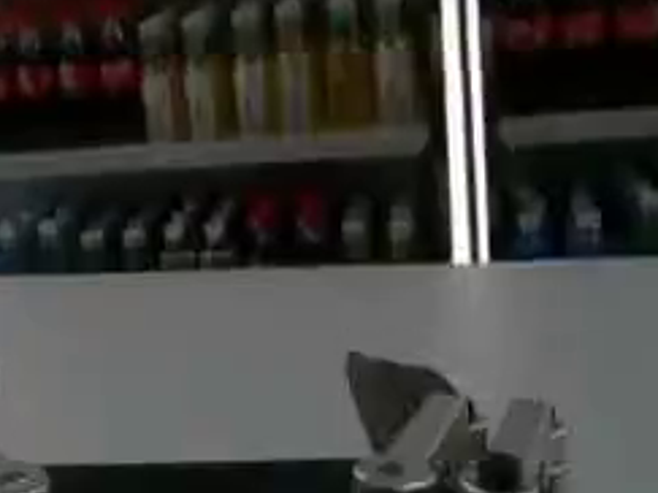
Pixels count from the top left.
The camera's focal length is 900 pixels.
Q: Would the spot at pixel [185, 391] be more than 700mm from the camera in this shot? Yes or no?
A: no
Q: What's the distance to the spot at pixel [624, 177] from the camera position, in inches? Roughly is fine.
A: 57in
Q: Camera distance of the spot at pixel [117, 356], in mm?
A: 532mm
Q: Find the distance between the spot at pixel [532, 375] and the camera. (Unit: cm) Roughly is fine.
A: 49cm
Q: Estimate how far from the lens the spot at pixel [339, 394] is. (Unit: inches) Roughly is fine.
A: 19in
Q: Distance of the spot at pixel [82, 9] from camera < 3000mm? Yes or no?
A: yes
